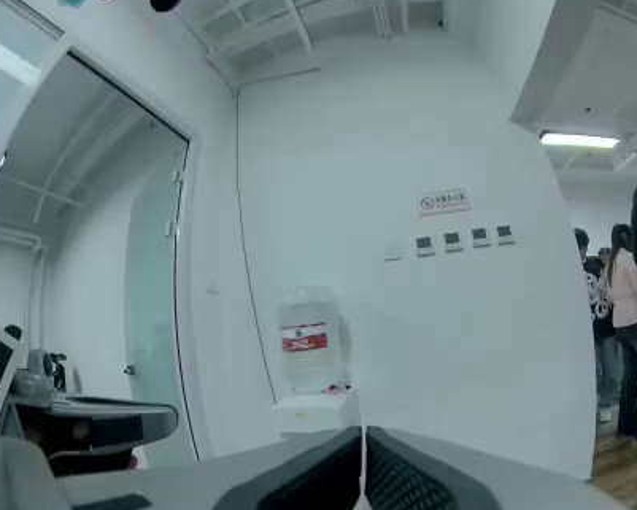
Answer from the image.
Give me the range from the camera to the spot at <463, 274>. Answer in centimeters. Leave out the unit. 98.1
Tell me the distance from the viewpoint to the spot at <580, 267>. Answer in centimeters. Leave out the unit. 76.7
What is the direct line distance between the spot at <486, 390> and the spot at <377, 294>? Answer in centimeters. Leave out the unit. 68.8
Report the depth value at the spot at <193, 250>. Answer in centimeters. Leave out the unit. 133.8
